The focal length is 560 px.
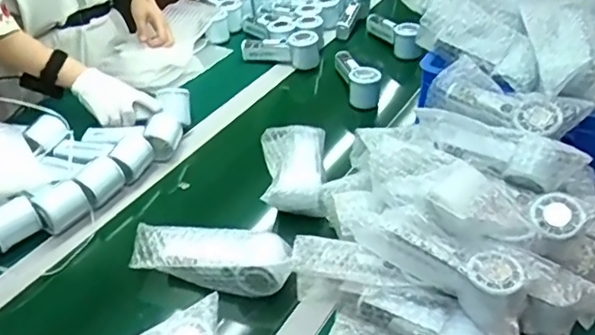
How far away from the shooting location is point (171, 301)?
2.482 ft

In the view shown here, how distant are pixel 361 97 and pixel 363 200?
322mm

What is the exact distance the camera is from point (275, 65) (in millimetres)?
1170

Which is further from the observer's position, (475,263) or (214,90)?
(214,90)

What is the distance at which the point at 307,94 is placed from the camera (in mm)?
1156

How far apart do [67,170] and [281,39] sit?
1.630 feet

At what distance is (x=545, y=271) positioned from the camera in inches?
23.13

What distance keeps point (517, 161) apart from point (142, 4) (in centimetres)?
76.2

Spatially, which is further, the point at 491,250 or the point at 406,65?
the point at 406,65

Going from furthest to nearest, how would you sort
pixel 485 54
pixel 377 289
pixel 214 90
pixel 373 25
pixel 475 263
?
pixel 373 25, pixel 214 90, pixel 485 54, pixel 377 289, pixel 475 263

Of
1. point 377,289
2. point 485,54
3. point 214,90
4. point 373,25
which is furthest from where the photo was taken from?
point 373,25

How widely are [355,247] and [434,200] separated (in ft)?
0.37

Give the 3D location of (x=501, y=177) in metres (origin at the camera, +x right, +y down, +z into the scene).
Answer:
(0.251, 0.013, 0.693)

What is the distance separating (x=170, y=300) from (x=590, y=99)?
599 mm

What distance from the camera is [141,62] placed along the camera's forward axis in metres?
1.07

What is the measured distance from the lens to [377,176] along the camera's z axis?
0.72m

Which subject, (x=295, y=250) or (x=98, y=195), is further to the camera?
(x=98, y=195)

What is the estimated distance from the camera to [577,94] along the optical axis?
0.70m

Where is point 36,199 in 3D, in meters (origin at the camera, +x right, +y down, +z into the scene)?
(-0.351, 0.044, 0.757)

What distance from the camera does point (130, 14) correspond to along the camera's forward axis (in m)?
1.12

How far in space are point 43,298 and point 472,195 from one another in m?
0.89

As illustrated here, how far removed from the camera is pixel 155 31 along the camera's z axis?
42.84 inches

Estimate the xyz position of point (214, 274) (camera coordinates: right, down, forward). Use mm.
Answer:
(-101, 131, 689)
